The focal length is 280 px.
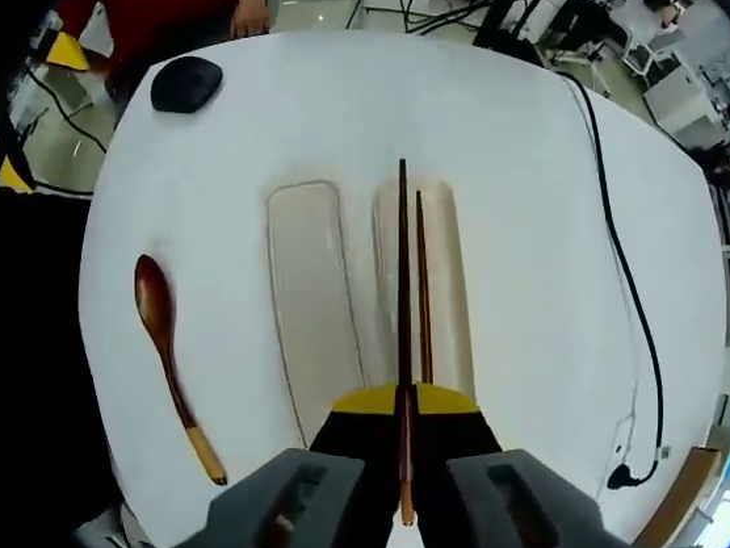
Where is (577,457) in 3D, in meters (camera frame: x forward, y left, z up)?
(0.169, -0.202, -0.191)

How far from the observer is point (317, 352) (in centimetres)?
17.6

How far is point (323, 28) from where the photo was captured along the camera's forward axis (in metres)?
0.218

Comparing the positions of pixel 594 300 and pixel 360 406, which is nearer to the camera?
pixel 360 406

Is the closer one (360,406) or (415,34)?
(360,406)

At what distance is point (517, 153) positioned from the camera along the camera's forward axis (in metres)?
0.206

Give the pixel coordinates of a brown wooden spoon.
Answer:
[168, 362]

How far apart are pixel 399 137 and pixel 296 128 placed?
8.5cm

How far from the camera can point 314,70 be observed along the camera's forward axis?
0.208 meters

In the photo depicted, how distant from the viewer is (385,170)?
0.644ft

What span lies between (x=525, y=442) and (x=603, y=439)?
123 millimetres

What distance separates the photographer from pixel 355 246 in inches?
7.33

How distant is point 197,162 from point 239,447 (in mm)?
227

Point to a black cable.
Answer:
(630,277)

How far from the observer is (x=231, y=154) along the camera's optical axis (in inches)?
7.58

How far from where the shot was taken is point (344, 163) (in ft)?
0.641

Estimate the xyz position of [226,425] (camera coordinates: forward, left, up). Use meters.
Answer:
(0.165, 0.106, -0.111)

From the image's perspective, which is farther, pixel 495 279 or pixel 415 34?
pixel 415 34

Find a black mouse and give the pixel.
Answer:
[185, 83]

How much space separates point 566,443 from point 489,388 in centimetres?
12.1
